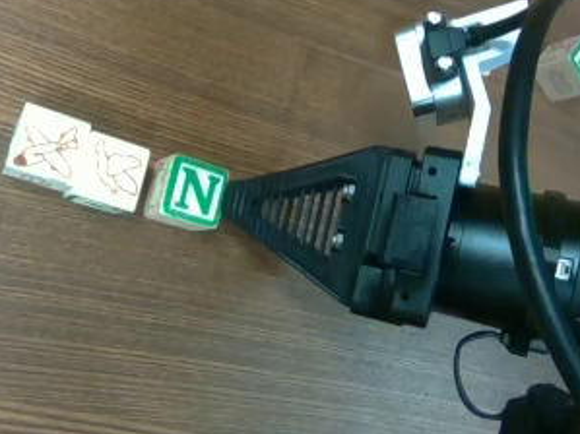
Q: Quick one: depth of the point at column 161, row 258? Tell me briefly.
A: 31.3 cm from the camera.
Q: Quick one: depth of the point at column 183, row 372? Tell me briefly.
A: 31.6 cm from the camera.
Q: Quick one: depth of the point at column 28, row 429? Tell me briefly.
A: 28.0 cm from the camera.
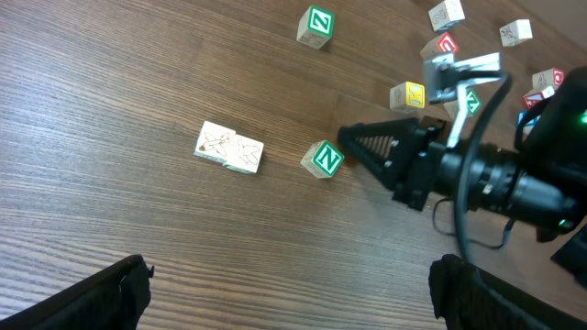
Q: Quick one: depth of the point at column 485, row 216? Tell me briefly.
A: 43.8 cm from the camera.
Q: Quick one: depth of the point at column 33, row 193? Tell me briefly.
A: 24.4 cm from the camera.
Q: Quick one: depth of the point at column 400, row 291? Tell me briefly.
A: 37.2 cm from the camera.
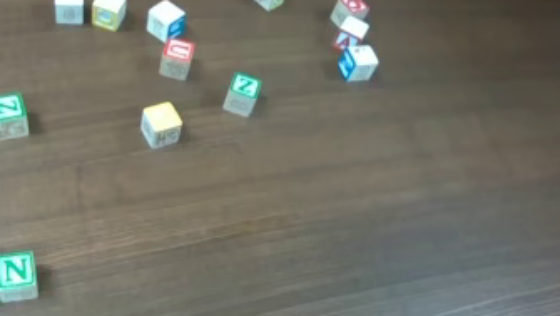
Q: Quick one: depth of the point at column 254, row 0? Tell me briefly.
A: 70.5 cm from the camera.
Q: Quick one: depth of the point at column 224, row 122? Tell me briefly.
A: 57.8 cm from the camera.
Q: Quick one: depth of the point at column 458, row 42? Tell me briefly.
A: 77.0 cm from the camera.
